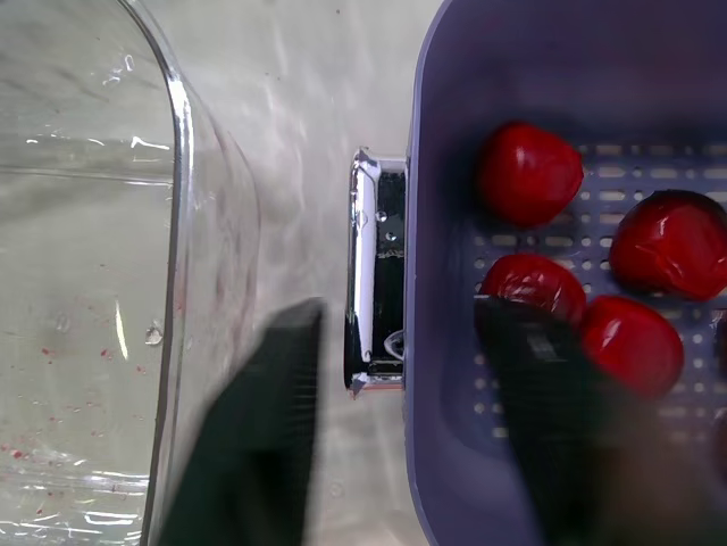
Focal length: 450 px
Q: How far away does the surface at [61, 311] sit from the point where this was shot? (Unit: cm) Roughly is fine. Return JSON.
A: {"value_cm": 15}
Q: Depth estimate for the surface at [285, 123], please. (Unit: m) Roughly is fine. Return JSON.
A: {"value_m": 0.15}
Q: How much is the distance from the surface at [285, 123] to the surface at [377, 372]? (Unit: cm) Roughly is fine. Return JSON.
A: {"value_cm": 10}
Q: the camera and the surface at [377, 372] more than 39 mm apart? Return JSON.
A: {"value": true}
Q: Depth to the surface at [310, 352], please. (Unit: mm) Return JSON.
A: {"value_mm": 82}
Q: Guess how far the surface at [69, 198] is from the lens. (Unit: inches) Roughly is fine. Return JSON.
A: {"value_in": 6}
